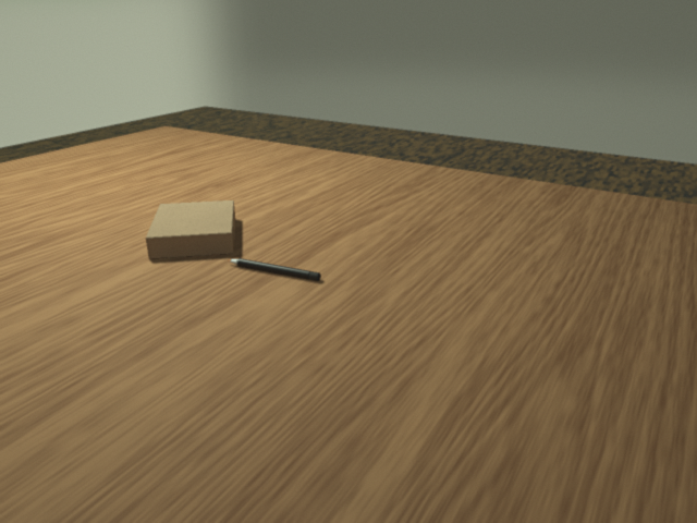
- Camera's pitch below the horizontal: 25°
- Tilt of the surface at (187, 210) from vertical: 90°
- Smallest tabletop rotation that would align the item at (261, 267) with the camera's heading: 68°
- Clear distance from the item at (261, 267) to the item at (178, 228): 0.9 inches
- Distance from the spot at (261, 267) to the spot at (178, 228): 4.2 inches
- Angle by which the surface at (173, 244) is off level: 90°
